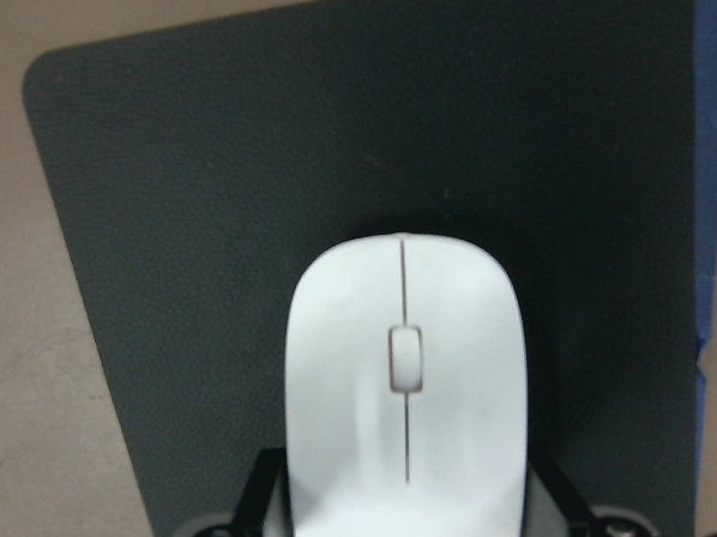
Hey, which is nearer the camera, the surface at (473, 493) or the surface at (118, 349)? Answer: the surface at (473, 493)
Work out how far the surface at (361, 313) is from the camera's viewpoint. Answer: about 5.2 in
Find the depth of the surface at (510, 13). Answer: about 5.3 in
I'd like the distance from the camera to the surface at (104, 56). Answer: about 5.5 in
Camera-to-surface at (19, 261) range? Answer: about 6.0 in
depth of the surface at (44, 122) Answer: about 5.7 in
